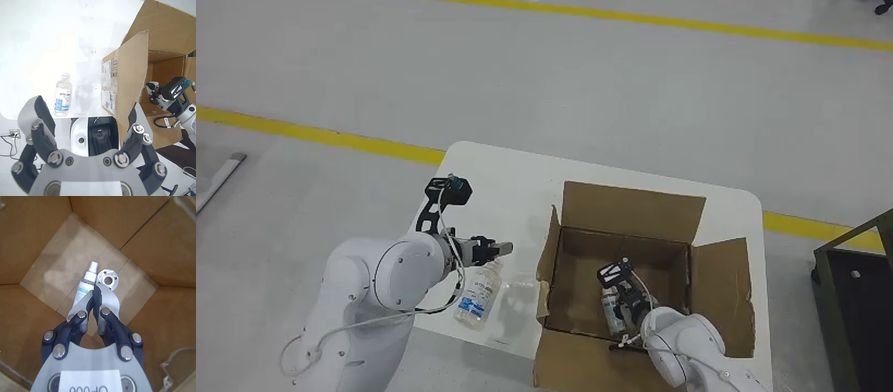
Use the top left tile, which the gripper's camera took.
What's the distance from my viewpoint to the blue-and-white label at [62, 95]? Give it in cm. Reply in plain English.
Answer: From where the picture was taken, the blue-and-white label at [62, 95] is about 34.1 centimeters away.
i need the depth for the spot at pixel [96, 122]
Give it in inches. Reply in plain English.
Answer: The depth of the spot at pixel [96, 122] is 35.2 inches.
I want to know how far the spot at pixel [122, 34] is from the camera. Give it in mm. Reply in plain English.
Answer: The camera is separated from the spot at pixel [122, 34] by 429 millimeters.
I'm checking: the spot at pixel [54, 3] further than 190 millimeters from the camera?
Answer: yes
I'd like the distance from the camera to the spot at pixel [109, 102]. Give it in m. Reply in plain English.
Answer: The z-distance from the camera to the spot at pixel [109, 102] is 0.357 meters.
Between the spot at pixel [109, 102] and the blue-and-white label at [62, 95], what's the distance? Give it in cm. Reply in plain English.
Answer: distance from the spot at pixel [109, 102] to the blue-and-white label at [62, 95] is roughly 18.9 centimeters
